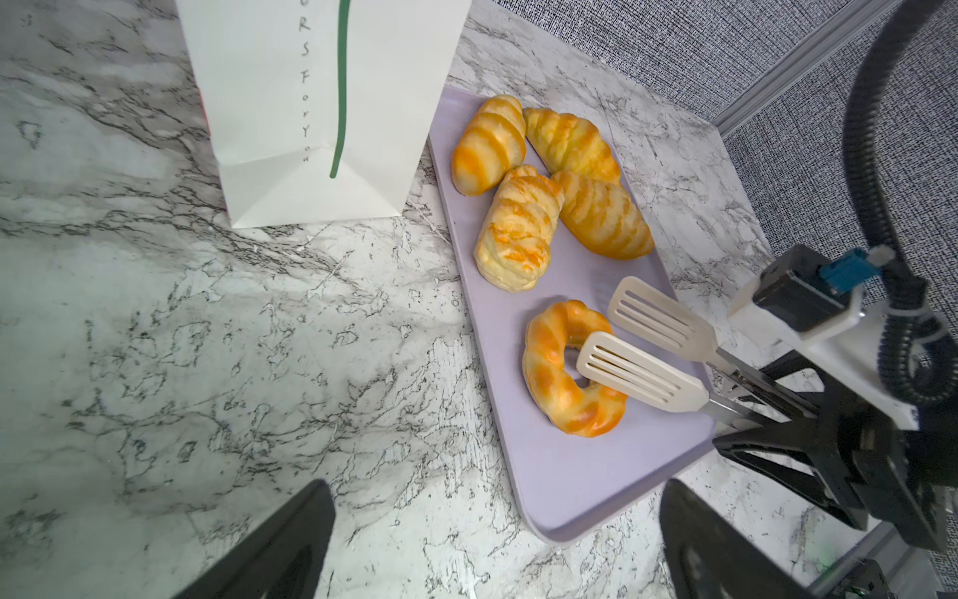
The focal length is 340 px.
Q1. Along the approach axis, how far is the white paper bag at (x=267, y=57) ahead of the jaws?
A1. 103 mm.

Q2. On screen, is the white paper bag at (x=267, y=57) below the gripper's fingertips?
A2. Nope.

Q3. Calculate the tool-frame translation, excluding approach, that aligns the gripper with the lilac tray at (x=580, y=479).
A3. Right: 70 mm / down: 141 mm.

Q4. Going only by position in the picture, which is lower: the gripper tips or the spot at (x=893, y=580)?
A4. The spot at (x=893, y=580).

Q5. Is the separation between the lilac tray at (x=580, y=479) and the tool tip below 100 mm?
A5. Nope.

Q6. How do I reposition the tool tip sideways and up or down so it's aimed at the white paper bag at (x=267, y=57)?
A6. Left: 90 mm / up: 111 mm.

